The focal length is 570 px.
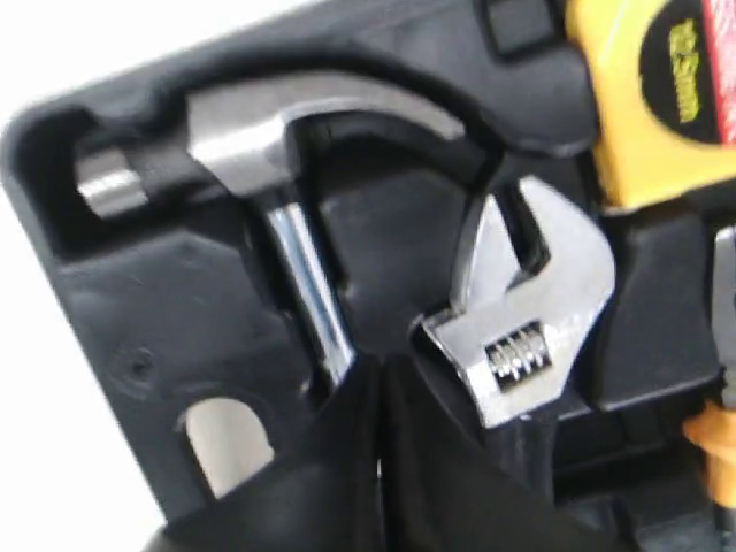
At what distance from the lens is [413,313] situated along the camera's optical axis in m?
0.150

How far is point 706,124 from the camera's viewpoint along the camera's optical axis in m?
0.131

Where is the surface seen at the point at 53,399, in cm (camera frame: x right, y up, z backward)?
(-10.0, -4.6, -18.4)

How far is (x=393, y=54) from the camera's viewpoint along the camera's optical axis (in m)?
0.130

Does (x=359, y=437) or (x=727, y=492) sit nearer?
(x=359, y=437)

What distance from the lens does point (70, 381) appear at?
18.2cm

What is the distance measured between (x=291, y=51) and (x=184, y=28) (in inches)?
1.53

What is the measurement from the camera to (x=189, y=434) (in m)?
0.157

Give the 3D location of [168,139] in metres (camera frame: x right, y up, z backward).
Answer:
(-0.049, 0.028, -0.140)

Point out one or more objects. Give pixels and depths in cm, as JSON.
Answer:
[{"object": "polished steel hammer", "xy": [288, 128], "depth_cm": 13.6}, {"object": "silver wrench", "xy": [535, 305], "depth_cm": 14.4}, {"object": "moulded black toolbox", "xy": [139, 334], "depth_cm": 14.7}]

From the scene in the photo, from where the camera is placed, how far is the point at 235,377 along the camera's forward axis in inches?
5.92

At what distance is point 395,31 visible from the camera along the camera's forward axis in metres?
0.129

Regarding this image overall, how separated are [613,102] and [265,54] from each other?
0.081 metres

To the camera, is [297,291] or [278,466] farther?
[297,291]

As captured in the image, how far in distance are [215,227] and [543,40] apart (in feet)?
0.297

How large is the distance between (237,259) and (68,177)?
47mm

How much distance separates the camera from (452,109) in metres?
0.137
